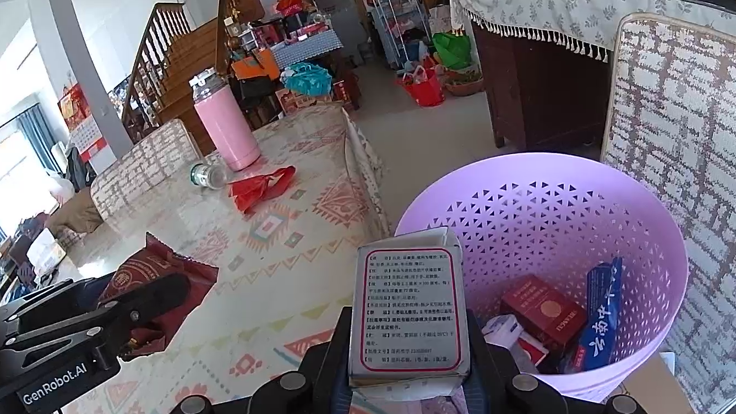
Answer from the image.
Query: On which side should I place a label so it stays clear of the blue wrapper, right or left? Answer in JSON.
Result: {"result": "left"}
Query: Would shoving the blue wrapper leftward bring it closer to the middle of the picture? Answer in JSON.
Result: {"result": "yes"}
